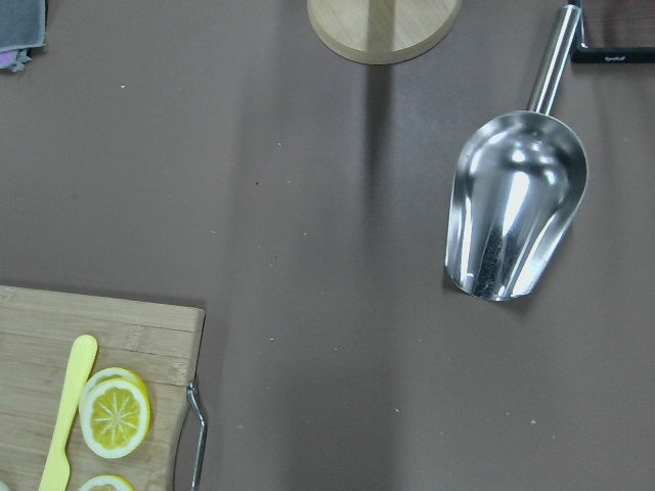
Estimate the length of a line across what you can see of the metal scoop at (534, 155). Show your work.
Actual span ~ 8.8 cm
Opposite edges: (479, 130), (586, 179)
Span in pixels = sqrt((586 - 479)**2 + (179 - 130)**2) = 118 px
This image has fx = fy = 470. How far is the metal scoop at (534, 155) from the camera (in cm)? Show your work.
Distance = focal length * actual span / span in pixels = 470 * 8.8 / 118 = 35.1 cm
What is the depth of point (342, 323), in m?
0.400
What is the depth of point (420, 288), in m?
0.398
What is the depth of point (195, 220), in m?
0.441
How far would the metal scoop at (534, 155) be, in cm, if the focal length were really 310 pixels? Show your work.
Distance = focal length * actual span / span in pixels = 310 * 8.8 / 118 = 23.1 cm
